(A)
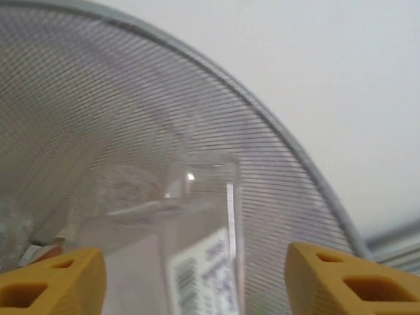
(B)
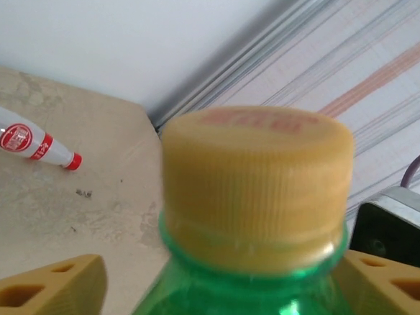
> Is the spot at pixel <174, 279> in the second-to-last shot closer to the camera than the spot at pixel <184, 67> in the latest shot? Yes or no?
Yes
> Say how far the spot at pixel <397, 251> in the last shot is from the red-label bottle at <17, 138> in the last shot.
45.2 cm
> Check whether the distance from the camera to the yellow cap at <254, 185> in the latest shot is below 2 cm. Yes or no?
No
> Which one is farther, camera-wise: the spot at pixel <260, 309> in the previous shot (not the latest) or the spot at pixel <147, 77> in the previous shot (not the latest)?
The spot at pixel <260, 309> in the previous shot (not the latest)
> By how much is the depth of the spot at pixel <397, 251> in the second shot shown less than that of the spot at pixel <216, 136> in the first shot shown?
10.5 cm
